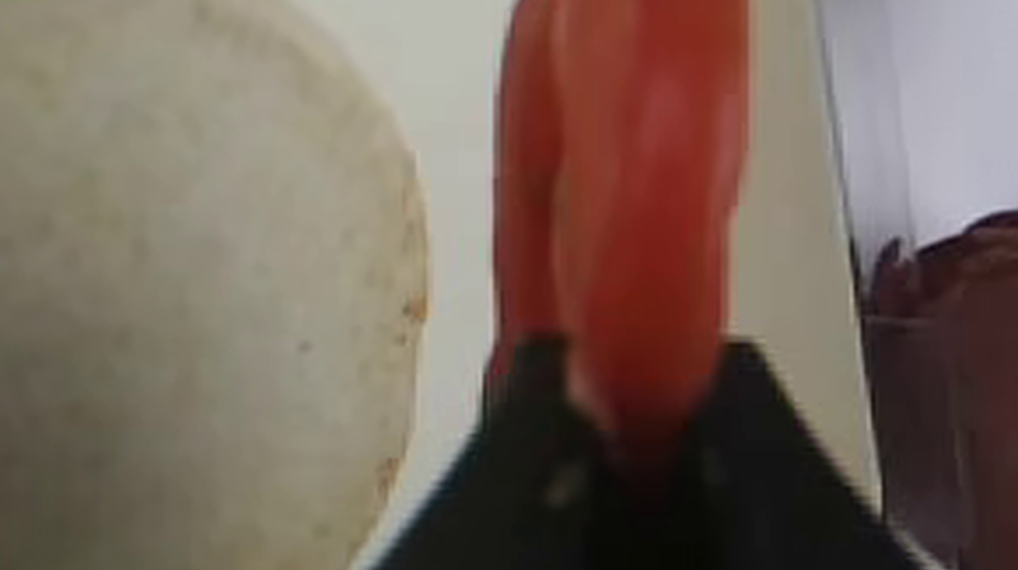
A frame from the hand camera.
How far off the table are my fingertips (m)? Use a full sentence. The fingertips are 0.105 meters off the table.
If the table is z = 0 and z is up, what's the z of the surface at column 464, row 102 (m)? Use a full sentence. Relative to the table, the height of the surface at column 464, row 102 is 0.000 meters.
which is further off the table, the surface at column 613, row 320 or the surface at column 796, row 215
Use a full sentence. Of the surface at column 613, row 320 and the surface at column 796, row 215, the surface at column 613, row 320 is higher.
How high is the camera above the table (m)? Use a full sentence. The camera is 0.186 meters above the table.
